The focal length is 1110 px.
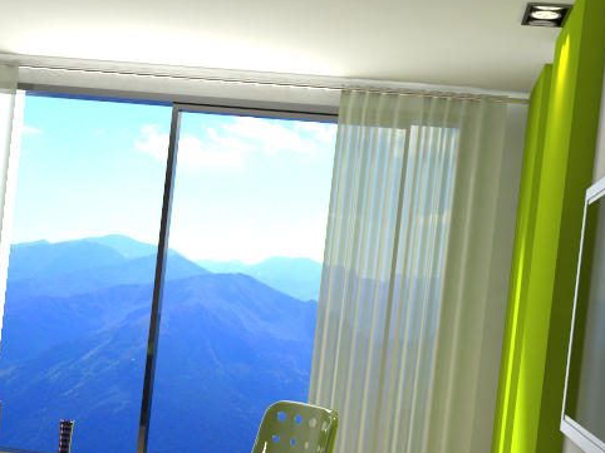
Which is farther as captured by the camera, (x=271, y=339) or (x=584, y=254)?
(x=271, y=339)

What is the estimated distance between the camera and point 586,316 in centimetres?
398

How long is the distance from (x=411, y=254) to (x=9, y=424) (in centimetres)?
750

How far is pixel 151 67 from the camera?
7271mm

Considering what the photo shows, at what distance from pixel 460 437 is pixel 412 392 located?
1.30 ft

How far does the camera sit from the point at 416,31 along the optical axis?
573 centimetres

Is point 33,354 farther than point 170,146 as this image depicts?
Yes

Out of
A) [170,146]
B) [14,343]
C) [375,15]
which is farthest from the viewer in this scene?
[14,343]

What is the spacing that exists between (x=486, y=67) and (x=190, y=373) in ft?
25.6

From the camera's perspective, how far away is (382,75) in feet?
22.5

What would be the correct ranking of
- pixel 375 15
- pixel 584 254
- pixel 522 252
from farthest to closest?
1. pixel 522 252
2. pixel 375 15
3. pixel 584 254

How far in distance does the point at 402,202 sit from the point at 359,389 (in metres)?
1.19

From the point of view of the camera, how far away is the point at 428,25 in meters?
5.58

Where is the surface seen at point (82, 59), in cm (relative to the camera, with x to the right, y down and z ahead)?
(-143, -108, 724)

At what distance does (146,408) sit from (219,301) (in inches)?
244

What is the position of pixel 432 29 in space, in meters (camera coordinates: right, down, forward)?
(0.64, -0.97, 5.65)

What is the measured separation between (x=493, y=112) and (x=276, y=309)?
6.79 metres

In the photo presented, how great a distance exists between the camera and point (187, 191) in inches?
530

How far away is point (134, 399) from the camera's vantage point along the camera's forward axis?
13262 millimetres

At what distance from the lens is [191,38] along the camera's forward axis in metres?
6.33

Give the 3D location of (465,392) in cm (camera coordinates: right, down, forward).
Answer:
(99, 101, 682)

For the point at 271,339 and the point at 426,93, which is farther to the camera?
the point at 271,339

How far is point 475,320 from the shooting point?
6845mm
